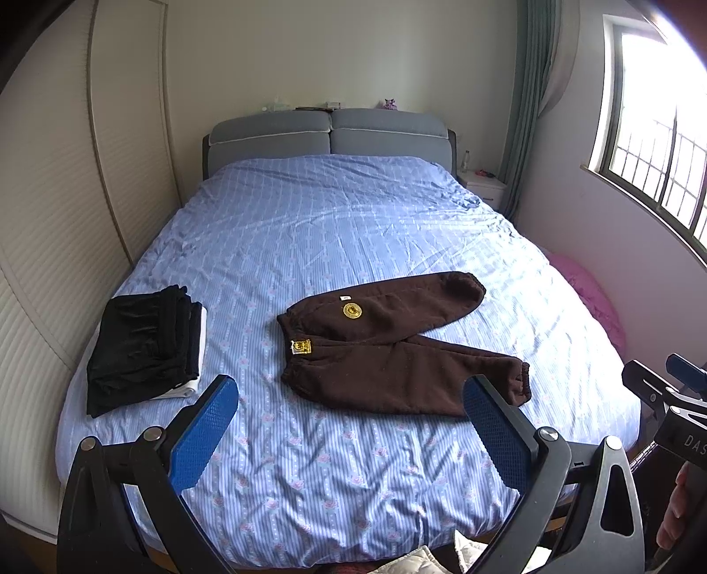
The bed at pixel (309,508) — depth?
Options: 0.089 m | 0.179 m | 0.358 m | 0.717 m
0.358 m
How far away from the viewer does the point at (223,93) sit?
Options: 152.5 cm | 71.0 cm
152.5 cm
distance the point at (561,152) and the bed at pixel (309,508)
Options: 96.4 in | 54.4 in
96.4 in
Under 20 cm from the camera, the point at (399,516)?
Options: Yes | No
No
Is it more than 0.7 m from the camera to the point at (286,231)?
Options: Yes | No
Yes
